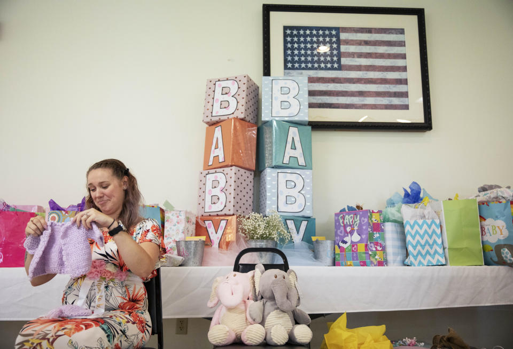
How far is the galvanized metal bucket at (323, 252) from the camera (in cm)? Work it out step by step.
Edge pixels: (325, 239), (325, 265)
Real span ≈ 15.5 cm
Span in pixels = 265 - 239 = 26 px
Focal length ≈ 410 px
Depth = focal length × real span / span in pixels = 410 × 15.5 / 26 = 244.4 cm
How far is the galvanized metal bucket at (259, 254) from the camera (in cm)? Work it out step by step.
Edge pixels: (247, 246), (276, 246)
Real span ≈ 15.8 cm
Span in pixels = 276 - 247 = 29 px
Depth = focal length × real span / span in pixels = 410 × 15.8 / 29 = 223.4 cm
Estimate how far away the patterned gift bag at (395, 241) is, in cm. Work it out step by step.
Edge pixels: (393, 222), (396, 266)
Real span ≈ 25.7 cm
Span in pixels = √((396 - 393)² + (266 - 222)²) = 44 px
Depth = focal length × real span / span in pixels = 410 × 25.7 / 44 = 239.5 cm
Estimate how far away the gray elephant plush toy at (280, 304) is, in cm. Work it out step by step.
Edge pixels: (280, 269), (280, 345)
Real span ≈ 31.9 cm
Span in pixels = 345 - 269 = 76 px
Depth = focal length × real span / span in pixels = 410 × 31.9 / 76 = 172.1 cm
